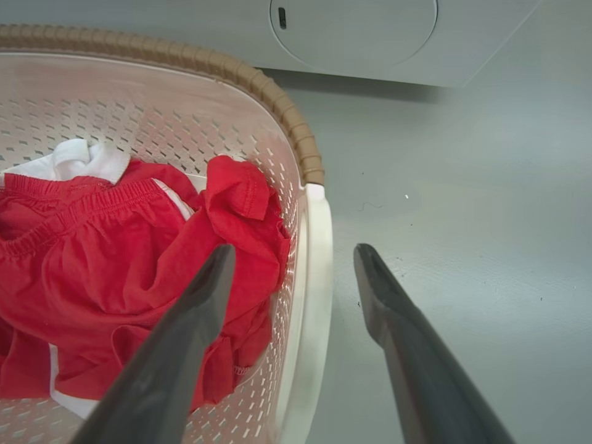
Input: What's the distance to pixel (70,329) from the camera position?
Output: 8.7 inches
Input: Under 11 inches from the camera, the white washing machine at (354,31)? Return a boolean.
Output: true
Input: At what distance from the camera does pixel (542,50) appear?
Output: 10.8 inches
